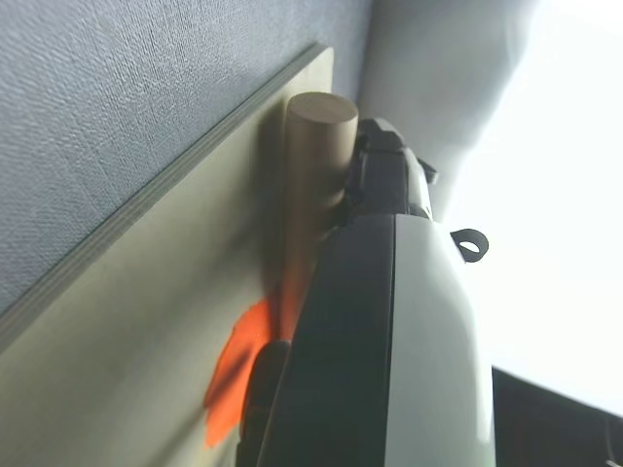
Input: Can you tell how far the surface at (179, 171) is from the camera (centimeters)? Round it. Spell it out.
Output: nine centimetres
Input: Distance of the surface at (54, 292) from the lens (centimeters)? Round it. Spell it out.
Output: six centimetres
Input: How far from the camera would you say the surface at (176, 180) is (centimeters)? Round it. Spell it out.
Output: nine centimetres
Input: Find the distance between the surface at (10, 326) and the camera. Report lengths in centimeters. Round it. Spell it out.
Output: six centimetres
